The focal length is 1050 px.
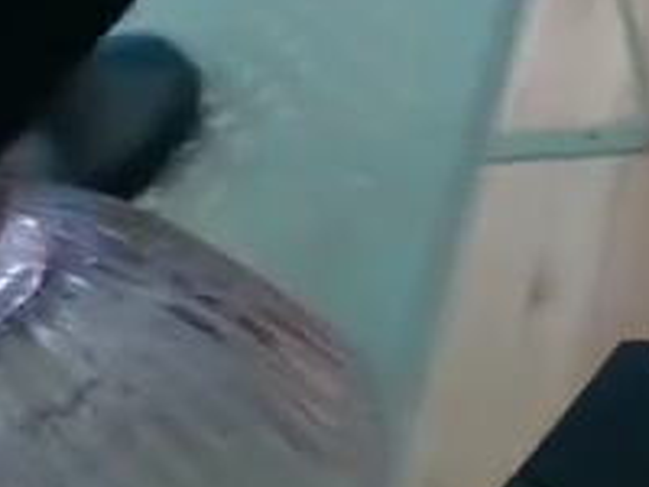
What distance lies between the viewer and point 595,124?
1.395 feet

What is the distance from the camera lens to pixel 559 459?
0.08 m

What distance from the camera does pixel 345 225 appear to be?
0.651 feet

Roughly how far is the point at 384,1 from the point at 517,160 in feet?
0.62

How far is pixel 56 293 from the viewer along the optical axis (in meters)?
0.14

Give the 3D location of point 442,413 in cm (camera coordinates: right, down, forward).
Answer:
(4.0, 5.7, 35.5)

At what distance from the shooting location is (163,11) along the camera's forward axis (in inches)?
11.47

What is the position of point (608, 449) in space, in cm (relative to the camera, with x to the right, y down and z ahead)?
(2.1, 1.6, 7.7)

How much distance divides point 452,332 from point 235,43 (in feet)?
0.51

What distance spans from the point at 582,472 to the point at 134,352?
79 millimetres

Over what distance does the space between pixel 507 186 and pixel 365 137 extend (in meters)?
0.21

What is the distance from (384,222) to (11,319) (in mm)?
73

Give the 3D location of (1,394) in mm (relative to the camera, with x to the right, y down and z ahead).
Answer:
(-37, 18, 138)

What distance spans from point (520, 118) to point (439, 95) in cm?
24.1

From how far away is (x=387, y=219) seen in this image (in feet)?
0.64

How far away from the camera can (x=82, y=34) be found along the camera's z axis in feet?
0.31

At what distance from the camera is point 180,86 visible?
240 millimetres

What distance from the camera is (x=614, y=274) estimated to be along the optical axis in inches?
14.38
